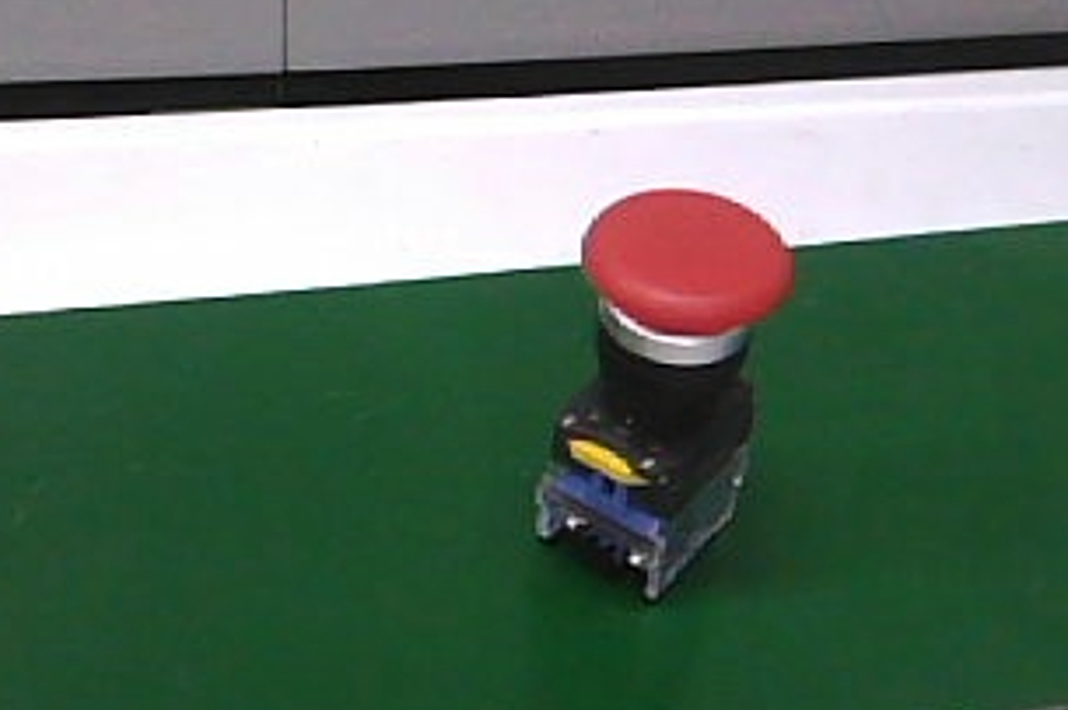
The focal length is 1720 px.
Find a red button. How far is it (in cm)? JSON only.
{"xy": [688, 264], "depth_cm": 30.3}
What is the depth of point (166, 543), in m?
0.355
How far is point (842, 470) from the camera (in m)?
0.383
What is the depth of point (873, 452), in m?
0.387
